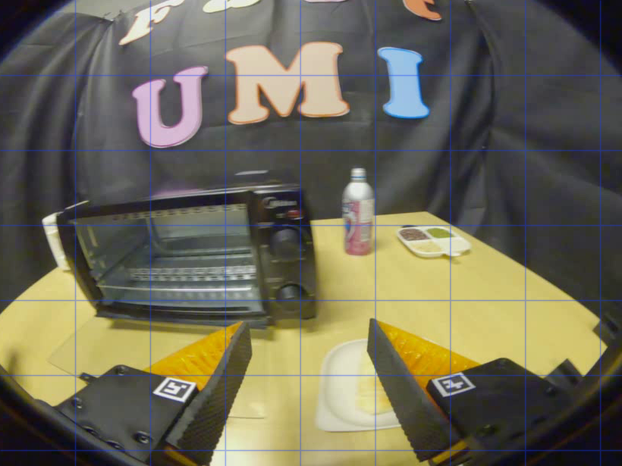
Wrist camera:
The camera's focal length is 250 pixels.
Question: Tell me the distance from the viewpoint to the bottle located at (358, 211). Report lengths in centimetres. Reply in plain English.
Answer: The estimated depth of the bottle located at (358, 211) from the camera is 49.1 centimeters.

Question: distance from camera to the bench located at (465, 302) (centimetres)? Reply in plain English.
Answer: From where the picture was taken, the bench located at (465, 302) is about 31.9 centimeters away.

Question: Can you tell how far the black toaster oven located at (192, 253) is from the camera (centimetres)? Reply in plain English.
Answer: Seen from the camera, the black toaster oven located at (192, 253) lies at a depth of 45.2 centimeters.

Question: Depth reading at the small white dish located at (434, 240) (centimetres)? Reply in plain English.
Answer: Relative to the camera, the small white dish located at (434, 240) sits at a depth of 52.1 centimeters.

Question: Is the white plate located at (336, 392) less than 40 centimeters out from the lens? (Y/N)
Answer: Y

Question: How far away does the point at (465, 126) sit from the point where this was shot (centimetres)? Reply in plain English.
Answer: In this image, the depth of the point at (465, 126) is roughly 67.4 centimeters.

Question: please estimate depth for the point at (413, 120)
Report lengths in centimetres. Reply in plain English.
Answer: The depth of the point at (413, 120) is 66.5 centimeters.

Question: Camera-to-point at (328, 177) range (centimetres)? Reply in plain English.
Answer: The point at (328, 177) has a depth from the camera of 74.8 centimeters.

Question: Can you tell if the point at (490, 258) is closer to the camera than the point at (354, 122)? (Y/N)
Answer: Y

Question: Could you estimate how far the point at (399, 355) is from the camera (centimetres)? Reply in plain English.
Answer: Along the camera's viewing axis, the point at (399, 355) is 9.5 centimeters out.

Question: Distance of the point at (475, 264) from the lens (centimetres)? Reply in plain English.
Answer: The distance between the lens and the point at (475, 264) is 42.2 centimeters.

